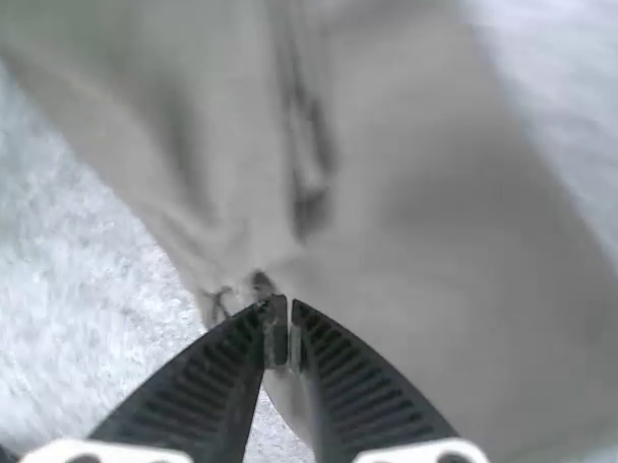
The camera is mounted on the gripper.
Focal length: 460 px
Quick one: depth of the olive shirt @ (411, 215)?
About 17.3 centimetres
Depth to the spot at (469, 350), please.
About 19.9 centimetres
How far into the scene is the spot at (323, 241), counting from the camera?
About 17.6 centimetres
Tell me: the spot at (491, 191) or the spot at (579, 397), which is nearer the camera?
The spot at (491, 191)
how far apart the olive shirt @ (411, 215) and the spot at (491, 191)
About 3.2 centimetres
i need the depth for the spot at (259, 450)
About 24.7 centimetres
